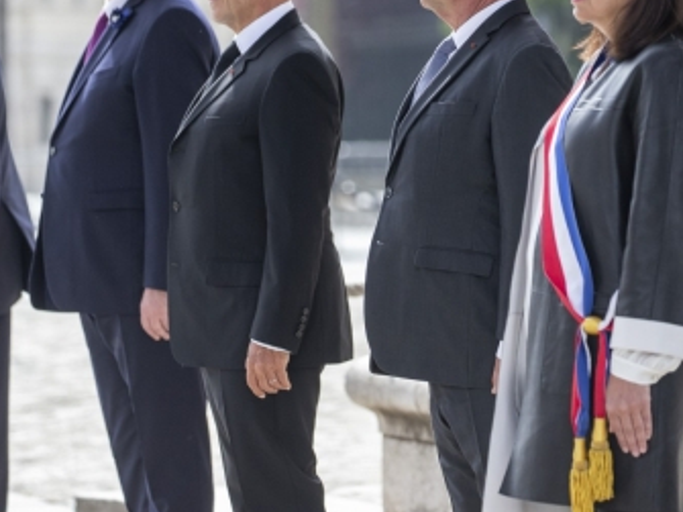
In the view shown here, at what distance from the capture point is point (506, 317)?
9771 mm

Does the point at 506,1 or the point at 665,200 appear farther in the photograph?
the point at 506,1

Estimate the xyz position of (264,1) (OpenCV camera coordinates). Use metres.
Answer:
(-0.18, -0.59, 11.18)

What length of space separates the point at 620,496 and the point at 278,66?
2.31 meters

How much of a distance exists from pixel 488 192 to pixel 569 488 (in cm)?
122

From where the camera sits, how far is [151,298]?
38.7 ft

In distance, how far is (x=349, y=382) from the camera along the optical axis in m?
14.9

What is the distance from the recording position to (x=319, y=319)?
11.1m

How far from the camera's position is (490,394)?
10.1 metres

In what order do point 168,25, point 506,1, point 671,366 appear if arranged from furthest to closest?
point 168,25 → point 506,1 → point 671,366

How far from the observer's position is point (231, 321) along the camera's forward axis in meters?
11.1

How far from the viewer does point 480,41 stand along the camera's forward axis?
1016 centimetres

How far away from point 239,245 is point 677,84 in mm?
2476

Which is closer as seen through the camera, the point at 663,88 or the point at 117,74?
the point at 663,88

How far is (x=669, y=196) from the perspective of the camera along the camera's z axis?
870 centimetres

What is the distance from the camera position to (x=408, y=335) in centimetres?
1018

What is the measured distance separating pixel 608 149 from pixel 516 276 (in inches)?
25.5

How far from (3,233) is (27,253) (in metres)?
0.10

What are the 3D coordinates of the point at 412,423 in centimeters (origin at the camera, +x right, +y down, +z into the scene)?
(21, 49, 1427)

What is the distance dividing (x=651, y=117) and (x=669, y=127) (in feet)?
0.13

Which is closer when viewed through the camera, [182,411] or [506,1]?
[506,1]

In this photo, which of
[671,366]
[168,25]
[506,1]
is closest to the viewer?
[671,366]

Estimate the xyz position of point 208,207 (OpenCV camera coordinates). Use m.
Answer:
(-0.30, -0.11, 11.07)
